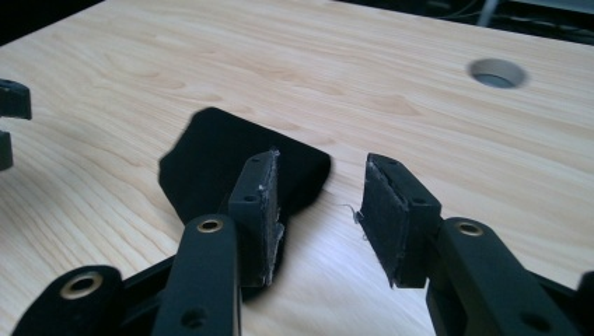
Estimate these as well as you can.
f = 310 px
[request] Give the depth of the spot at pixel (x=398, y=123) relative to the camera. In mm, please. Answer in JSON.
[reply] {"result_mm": 245}
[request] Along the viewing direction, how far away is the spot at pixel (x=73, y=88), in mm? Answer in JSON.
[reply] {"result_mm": 316}
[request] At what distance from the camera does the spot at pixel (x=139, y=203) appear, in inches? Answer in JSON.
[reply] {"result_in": 8.4}
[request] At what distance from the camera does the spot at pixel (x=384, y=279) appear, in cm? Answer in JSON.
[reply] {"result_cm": 16.5}
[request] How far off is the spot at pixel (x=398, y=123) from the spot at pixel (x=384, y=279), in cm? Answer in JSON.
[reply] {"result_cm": 12.9}
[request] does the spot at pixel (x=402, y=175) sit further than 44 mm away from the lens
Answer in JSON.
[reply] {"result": true}
